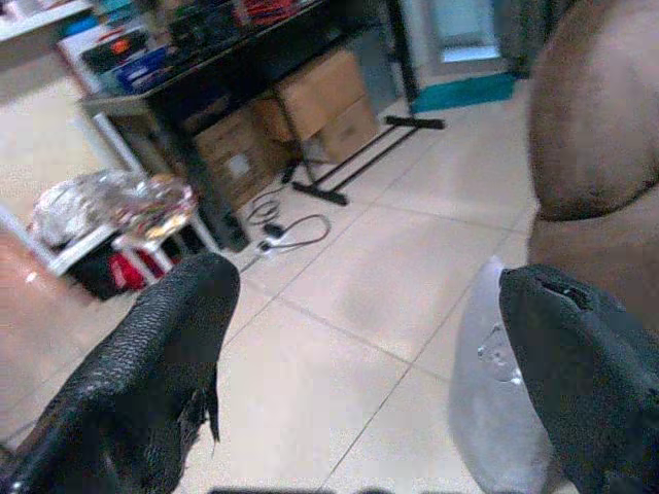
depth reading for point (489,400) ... 27.0 in
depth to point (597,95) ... 25.7 in
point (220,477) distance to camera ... 39.3 in
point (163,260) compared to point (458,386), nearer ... point (458,386)
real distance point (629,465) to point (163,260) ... 64.3 in
